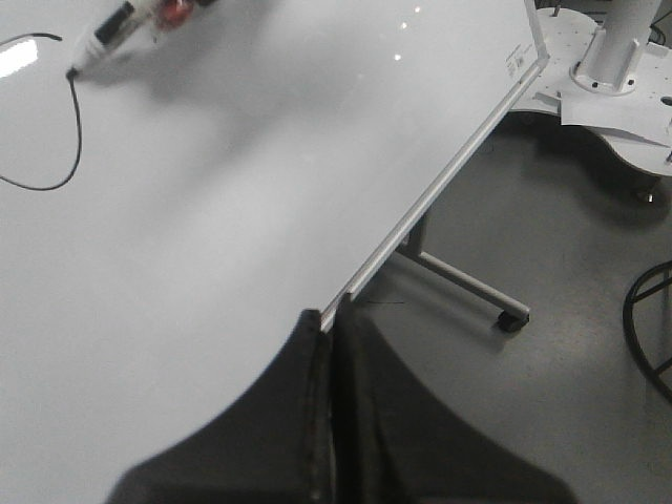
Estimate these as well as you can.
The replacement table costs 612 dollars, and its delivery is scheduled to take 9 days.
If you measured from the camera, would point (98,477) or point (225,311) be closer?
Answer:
Point (98,477).
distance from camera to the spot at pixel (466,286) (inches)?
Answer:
Approx. 54 inches.
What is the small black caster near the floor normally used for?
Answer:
Rolling furniture or equipment
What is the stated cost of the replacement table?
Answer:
The replacement table costs 612 dollars.
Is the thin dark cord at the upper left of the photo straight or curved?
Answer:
Curved
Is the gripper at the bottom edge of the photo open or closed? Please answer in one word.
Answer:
Closed
